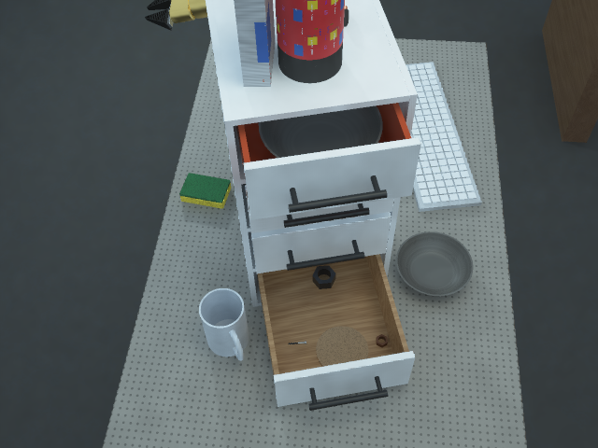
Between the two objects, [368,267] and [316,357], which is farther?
[368,267]

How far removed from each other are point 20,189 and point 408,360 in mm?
1876

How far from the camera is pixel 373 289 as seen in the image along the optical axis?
126.8cm

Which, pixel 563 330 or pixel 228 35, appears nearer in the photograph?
pixel 228 35

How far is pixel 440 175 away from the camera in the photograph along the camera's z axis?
1.422 meters

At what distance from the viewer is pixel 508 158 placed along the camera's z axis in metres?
2.528

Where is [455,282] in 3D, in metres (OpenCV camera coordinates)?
(0.295, 0.110, 1.277)

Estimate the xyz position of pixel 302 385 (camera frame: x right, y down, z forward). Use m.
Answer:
(0.005, 0.258, 1.082)

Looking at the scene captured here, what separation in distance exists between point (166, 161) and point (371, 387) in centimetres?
162.2

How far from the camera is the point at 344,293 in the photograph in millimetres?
1264

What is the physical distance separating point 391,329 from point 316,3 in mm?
600

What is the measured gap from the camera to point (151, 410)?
3.780 ft

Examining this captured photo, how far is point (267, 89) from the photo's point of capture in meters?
0.904

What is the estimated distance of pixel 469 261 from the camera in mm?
1281

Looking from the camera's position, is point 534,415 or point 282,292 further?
point 534,415

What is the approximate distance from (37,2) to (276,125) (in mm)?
2601

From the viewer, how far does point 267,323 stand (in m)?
1.136
